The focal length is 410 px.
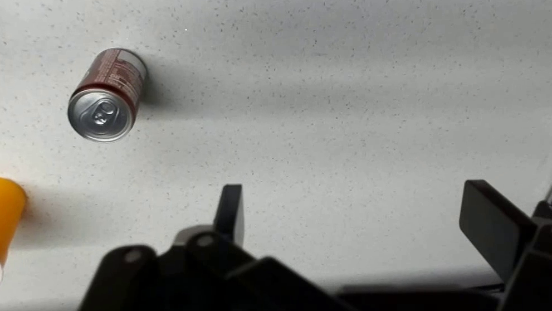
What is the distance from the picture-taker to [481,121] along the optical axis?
0.54 m

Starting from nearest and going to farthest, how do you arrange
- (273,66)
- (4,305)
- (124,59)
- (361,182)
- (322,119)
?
1. (124,59)
2. (273,66)
3. (322,119)
4. (361,182)
5. (4,305)

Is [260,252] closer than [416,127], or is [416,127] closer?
[416,127]

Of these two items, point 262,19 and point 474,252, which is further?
point 474,252

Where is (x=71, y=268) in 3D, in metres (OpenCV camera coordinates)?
(-0.301, 0.166, 0.599)

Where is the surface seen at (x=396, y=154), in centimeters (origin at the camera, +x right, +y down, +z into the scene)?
(16.2, -0.1, 55.0)

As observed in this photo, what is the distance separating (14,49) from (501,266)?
18.21 inches

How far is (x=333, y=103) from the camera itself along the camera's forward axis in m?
0.49

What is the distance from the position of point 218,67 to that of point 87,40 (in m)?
0.13

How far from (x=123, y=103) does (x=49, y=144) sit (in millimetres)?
182

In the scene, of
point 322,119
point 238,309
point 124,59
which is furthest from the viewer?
point 322,119

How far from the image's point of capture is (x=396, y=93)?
19.60 inches

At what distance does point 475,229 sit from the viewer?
0.15 meters

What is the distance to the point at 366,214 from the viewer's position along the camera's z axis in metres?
0.61

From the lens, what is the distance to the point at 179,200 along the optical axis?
0.55 m

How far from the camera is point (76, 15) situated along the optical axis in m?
0.40

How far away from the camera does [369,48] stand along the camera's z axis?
46.0cm

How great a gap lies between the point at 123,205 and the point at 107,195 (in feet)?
0.09

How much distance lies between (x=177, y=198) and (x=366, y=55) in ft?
0.99

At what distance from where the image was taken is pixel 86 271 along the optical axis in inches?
23.84

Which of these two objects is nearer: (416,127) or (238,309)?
(238,309)

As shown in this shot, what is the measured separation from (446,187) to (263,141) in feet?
0.93

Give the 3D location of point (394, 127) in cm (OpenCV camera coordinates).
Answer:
(15.2, -3.5, 52.5)
